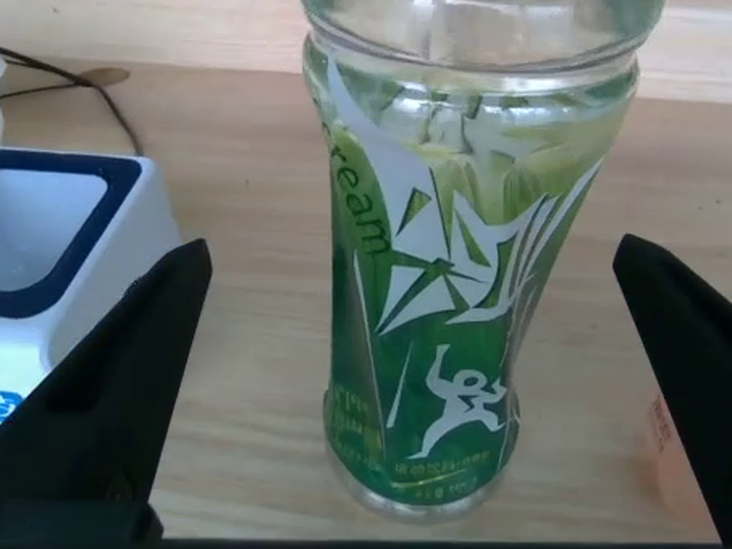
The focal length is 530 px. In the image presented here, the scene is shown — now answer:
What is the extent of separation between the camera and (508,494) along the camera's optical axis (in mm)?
204

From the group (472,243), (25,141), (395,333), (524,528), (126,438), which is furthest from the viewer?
(25,141)

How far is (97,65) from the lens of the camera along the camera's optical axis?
52.1 centimetres

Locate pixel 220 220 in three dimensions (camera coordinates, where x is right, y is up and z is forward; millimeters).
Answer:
(-91, 33, 332)

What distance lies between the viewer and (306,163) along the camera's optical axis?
15.06 inches

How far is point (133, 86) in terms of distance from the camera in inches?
19.14

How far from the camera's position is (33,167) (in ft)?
0.79

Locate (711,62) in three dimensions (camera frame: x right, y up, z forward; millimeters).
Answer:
(292, 180, 443)

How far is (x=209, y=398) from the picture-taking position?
0.23 metres

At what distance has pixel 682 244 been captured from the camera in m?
0.32

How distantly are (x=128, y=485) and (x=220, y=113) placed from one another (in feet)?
1.34

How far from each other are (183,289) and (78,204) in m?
0.15

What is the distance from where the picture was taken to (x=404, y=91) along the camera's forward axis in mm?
84

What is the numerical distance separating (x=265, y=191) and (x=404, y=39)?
288 millimetres

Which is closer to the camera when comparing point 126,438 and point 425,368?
point 126,438

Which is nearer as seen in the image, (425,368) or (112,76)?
(425,368)

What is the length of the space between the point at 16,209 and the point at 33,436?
0.19 m

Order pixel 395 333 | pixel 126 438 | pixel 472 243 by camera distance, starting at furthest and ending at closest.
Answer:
1. pixel 395 333
2. pixel 472 243
3. pixel 126 438

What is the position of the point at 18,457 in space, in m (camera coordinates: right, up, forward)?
(-0.044, -0.023, 0.067)

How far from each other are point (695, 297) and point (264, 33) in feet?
1.58

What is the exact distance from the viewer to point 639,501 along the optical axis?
0.664 ft

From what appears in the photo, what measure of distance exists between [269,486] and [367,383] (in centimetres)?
8.8

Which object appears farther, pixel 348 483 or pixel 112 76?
pixel 112 76
